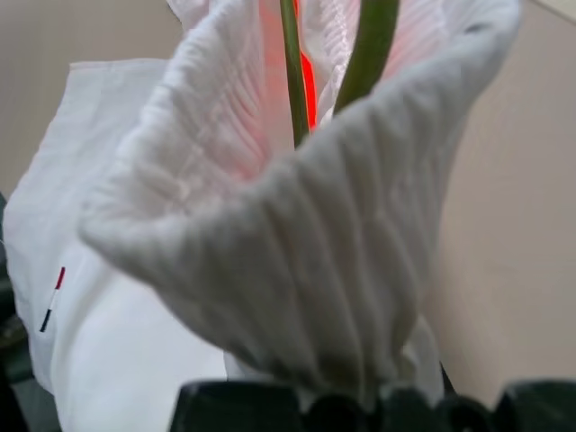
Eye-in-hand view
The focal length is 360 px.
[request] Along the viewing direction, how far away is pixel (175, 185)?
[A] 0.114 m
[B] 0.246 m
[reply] A
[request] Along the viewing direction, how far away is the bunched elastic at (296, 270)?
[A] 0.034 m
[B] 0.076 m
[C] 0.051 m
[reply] B
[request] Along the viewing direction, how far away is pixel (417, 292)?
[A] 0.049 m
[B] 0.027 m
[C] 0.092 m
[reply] C
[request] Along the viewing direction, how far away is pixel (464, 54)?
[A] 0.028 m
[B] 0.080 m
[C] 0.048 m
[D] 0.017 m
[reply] B
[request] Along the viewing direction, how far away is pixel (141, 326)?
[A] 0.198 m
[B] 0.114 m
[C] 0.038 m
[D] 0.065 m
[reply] A
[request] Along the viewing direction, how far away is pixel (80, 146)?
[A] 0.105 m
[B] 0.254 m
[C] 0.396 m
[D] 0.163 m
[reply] B
